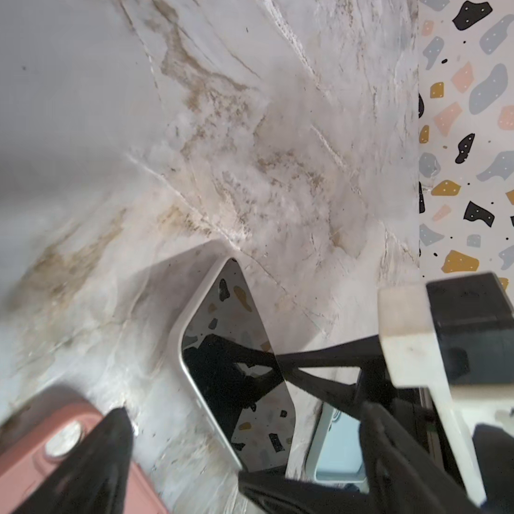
From the camera's view, is the gripper positioned to the right of the phone at pixel (221,346)? Yes or no?
Answer: Yes
What horizontal direction, left or right, takes the phone at pixel (221,346) to the pink case at pixel (5,483) in this picture?
Answer: left
Measured from the phone at pixel (221,346), is the pink case at pixel (5,483) up or down in the camera frame?
Answer: down
